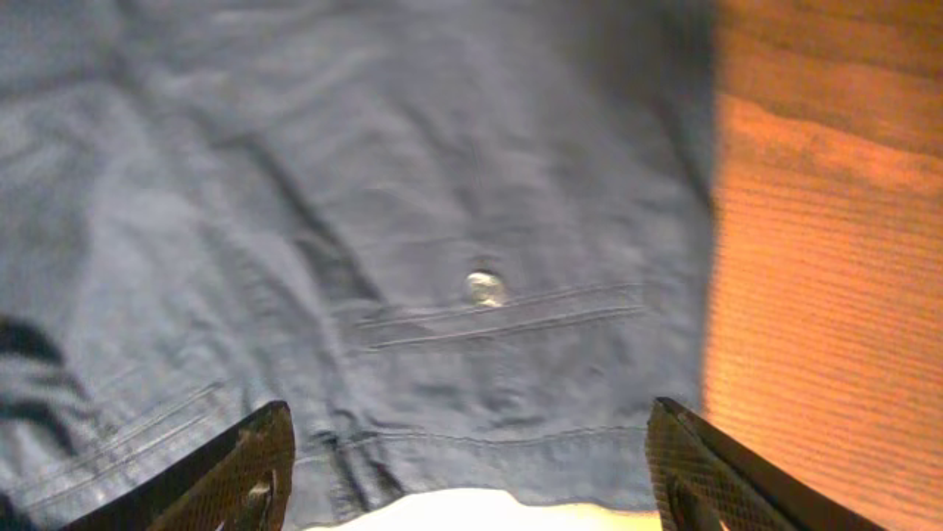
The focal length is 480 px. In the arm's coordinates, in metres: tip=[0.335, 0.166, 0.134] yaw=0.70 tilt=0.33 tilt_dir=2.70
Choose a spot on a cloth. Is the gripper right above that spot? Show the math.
Cloth: at (358, 216)
Where the gripper would land: (510, 297)
Offset right in the picture ≈ -0.076 m
Offset up in the picture ≈ 0.040 m
Picture right, in the arm's axes = (cos(yaw), sin(yaw)) = (cos(0.70), sin(0.70)) = (0.765, 0.644)
Picture up, in the arm's axes = (-sin(yaw), cos(yaw)) = (-0.644, 0.765)
Move = offset right × picture right + offset up × picture up = -0.076 × (0.765, 0.644) + 0.040 × (-0.644, 0.765) = (-0.084, -0.018) m
Goal = tip + move = (0.335, 0.166) + (-0.084, -0.018) = (0.251, 0.148) m
Distance to move = √((-0.084)² + (-0.018)²) = 0.086 m
Lined up (within 0.02 m)? 0.086 ≥ 0.02, so no
